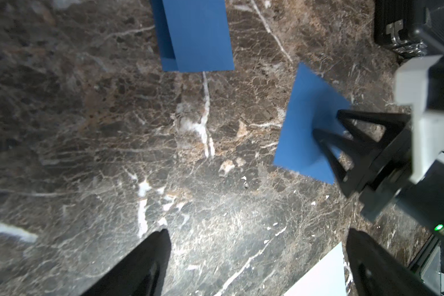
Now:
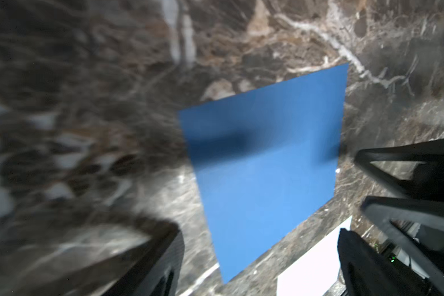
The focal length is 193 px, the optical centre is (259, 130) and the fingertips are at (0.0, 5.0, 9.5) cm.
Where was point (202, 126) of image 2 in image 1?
[220, 184]
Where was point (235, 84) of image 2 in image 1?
[234, 160]
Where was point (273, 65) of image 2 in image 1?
[252, 147]
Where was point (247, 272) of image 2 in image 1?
[257, 285]
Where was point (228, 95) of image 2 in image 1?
[231, 166]
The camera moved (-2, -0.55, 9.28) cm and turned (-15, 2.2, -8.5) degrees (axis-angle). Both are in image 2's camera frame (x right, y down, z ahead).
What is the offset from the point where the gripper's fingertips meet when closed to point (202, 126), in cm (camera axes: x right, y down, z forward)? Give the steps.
Same point in image 1: (220, 184)
Lens distortion: small
Corrected for the turn = (220, 184) rotated by (15, -2.2, 8.5) degrees = (210, 126)
Shift in x = 210 - 202 = 8 px, too small to triangulate
Estimated depth ~ 8.7 cm
Right of the camera = (x - centre x) * depth / focal length = (202 - 259) * 8.7 / 193 = -2.6 cm
Down from the camera = (y - centre y) * depth / focal length = (126 - 130) * 8.7 / 193 = -0.2 cm
Offset = (right, down, depth) - fingertips = (-2.6, -0.2, 8.7) - (0.0, 5.0, 9.5) = (-2.6, -5.2, -0.8) cm
Between the fingers? no
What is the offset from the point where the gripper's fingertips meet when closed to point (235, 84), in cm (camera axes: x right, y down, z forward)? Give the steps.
Same point in image 1: (234, 160)
Lens distortion: small, but non-square pixels can throw off triangulation
Estimated depth ~ 9.0 cm
Right of the camera = (x - centre x) * depth / focal length = (235 - 259) * 9.0 / 193 = -1.1 cm
Down from the camera = (y - centre y) * depth / focal length = (84 - 130) * 9.0 / 193 = -2.1 cm
Offset = (right, down, depth) - fingertips = (-1.1, -2.1, 9.0) - (0.0, 5.0, 9.5) = (-1.1, -7.1, -0.5) cm
Between the fingers? no
